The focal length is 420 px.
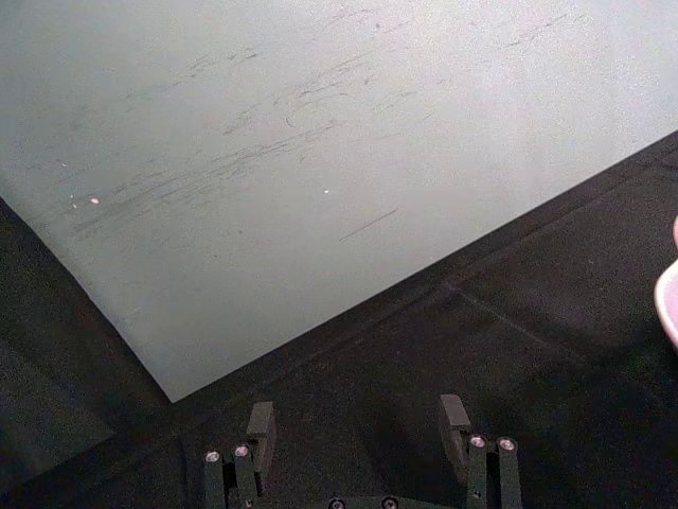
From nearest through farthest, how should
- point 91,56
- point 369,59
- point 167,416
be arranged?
point 167,416 < point 91,56 < point 369,59

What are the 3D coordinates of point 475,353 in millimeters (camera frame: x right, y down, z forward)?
(108, 85, 335)

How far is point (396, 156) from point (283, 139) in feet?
0.675

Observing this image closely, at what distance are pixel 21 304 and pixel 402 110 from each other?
0.634 m

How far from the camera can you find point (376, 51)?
2.208ft

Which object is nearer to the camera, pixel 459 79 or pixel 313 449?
pixel 313 449

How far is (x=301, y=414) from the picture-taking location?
1.122 ft

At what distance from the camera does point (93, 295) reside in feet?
2.110

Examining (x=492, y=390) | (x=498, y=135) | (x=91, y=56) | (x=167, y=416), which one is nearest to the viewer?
(x=492, y=390)

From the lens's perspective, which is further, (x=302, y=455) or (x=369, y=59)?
(x=369, y=59)

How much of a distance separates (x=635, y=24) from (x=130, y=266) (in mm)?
1053

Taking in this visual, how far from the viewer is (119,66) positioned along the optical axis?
56.2 cm

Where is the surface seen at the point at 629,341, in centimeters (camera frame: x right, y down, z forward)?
(21.1, 6.8, 30.2)

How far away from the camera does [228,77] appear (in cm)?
61.1

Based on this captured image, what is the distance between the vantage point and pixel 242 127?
2.098 feet

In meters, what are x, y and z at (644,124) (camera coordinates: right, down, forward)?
(0.682, -0.278, 0.927)

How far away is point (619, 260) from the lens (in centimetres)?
37.1

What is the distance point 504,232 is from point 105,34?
1.855ft

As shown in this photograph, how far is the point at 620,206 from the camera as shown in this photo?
0.434 meters

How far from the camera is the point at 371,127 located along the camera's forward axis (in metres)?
0.709

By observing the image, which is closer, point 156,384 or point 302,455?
point 302,455

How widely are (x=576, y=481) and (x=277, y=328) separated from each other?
1.928 ft

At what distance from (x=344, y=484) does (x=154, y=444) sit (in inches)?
7.77
